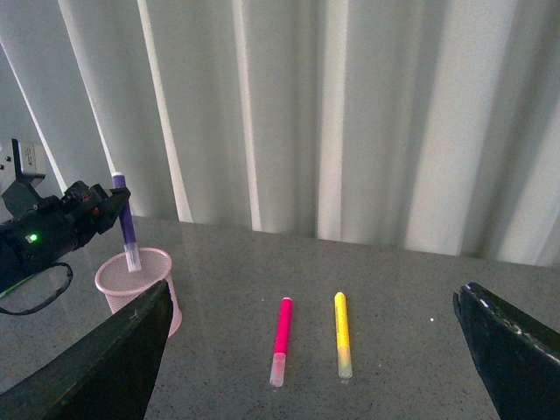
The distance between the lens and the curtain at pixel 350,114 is 52.9 centimeters.
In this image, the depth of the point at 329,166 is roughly 59.5 centimeters.
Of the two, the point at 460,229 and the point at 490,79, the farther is the point at 460,229.
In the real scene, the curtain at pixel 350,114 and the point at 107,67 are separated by 43.6 centimeters, point to point.
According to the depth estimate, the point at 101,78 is 61.6 centimeters from the camera.
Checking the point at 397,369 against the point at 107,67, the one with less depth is the point at 397,369.
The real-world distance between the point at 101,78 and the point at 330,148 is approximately 42.6 centimeters.
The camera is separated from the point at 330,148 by 57.8 centimeters.
